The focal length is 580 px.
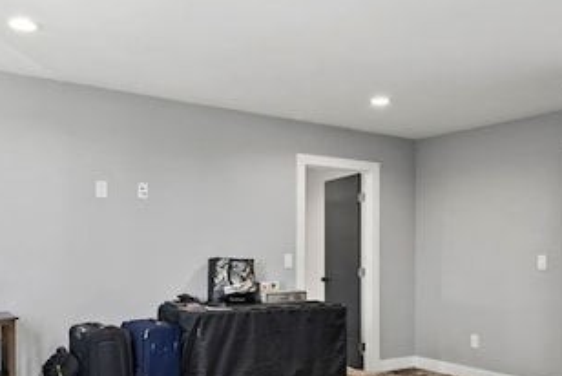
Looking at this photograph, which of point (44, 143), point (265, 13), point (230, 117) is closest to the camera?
point (265, 13)

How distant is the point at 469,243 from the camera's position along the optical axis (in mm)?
5452

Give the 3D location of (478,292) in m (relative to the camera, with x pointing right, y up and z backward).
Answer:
(1.89, -1.00, -5.31)

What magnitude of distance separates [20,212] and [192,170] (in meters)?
1.31

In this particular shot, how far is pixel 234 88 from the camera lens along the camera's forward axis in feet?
14.3

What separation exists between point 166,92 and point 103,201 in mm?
947

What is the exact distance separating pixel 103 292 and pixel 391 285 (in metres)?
2.90

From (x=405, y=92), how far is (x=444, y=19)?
1.36 m

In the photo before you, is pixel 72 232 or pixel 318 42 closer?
pixel 318 42

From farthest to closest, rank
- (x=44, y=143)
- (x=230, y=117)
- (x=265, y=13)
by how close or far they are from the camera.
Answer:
(x=230, y=117) → (x=44, y=143) → (x=265, y=13)

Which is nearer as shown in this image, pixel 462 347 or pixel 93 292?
pixel 93 292

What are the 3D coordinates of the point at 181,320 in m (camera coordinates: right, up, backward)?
(-0.69, -0.93, -3.96)

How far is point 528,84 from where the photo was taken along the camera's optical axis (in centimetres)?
410

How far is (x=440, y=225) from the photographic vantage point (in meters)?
5.77

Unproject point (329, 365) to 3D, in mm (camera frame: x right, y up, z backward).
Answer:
(373, -1365, -4267)

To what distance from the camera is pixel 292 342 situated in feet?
13.6

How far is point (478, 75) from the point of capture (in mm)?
3924

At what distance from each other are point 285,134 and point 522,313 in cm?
265

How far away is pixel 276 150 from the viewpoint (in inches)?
205

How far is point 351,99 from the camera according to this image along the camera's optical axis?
181 inches

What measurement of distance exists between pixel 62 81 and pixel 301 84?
168 cm

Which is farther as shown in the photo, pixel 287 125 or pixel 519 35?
pixel 287 125

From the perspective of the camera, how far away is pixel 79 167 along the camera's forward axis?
13.9ft
